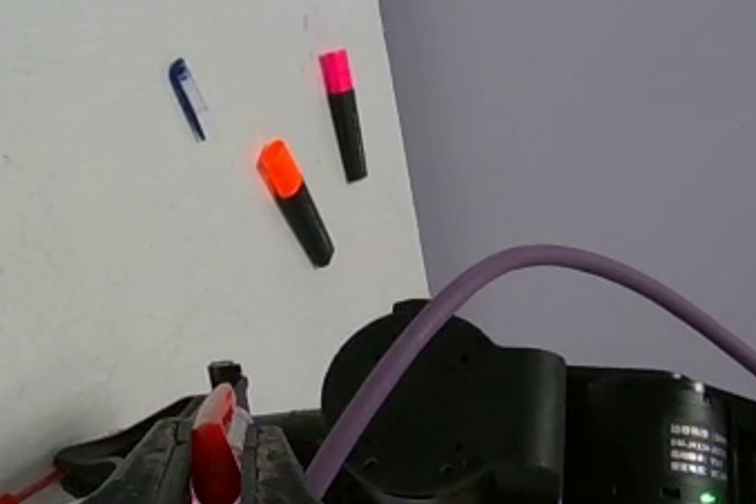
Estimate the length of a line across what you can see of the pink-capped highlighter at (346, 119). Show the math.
Actual size ≈ 10.5 cm
Edge pixels: (332, 51), (360, 179)
Size in the image = √((360 − 332)² + (179 − 51)²) = 131 px
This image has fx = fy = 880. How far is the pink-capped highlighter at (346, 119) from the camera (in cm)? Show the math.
Depth = focal length × actual size ÷ size in the image = 880 × 10.5 ÷ 131 = 70.5 cm
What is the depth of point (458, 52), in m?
0.852
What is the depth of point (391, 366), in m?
0.264
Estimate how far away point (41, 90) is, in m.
0.431
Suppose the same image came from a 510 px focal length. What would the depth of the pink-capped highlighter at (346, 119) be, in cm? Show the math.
Depth = focal length × actual size ÷ size in the image = 510 × 10.5 ÷ 131 = 40.9 cm
